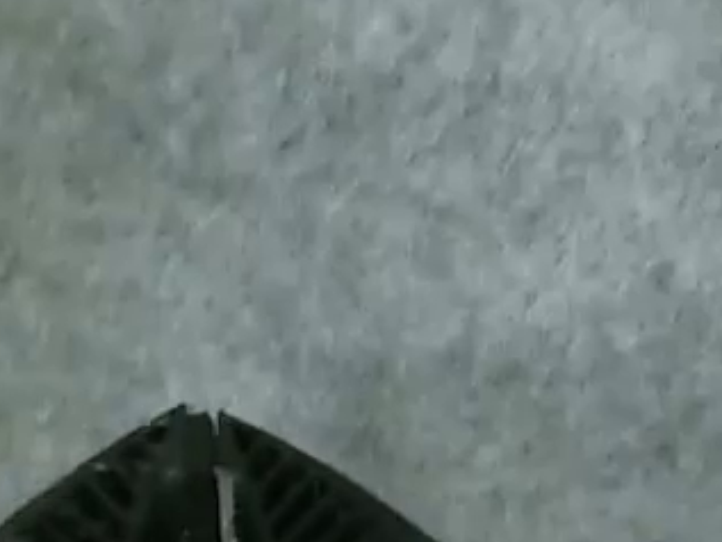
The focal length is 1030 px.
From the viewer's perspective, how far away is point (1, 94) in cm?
13.6

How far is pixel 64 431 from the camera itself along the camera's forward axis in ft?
0.469

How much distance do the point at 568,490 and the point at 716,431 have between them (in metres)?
0.024

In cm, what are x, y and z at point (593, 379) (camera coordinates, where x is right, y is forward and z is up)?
(3.4, 15.4, -1.6)

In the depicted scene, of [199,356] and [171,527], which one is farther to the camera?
[199,356]

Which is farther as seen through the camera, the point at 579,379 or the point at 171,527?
the point at 579,379

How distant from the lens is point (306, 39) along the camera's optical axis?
0.464 feet

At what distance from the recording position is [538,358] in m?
0.152

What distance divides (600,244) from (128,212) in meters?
0.067

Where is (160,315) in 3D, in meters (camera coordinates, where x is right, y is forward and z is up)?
(-0.028, 0.143, -0.006)

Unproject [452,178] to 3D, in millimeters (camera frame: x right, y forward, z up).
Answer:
(13, 147, 13)

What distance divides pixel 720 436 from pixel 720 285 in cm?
2.3

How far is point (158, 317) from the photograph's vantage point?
0.143m

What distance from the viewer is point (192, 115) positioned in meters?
0.140

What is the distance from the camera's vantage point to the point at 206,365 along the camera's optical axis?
0.145m

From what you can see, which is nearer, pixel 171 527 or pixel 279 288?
pixel 171 527

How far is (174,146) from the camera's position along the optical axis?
0.461ft

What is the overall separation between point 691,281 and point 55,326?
91 millimetres

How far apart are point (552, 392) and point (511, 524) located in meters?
0.021

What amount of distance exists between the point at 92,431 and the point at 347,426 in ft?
0.120

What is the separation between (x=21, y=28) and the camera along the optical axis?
0.445 ft
